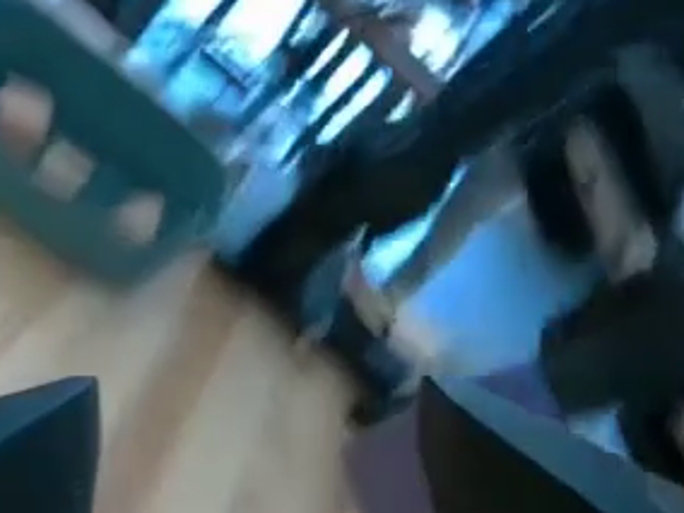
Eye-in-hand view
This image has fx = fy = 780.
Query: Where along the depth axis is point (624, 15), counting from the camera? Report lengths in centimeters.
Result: About 47 cm
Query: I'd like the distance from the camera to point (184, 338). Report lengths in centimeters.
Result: About 52 cm
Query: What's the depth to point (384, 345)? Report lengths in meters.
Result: About 0.68 m
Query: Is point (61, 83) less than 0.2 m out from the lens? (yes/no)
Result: No
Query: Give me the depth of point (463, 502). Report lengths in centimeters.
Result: About 10 cm
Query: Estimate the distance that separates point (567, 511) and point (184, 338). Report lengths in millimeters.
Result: About 462 mm
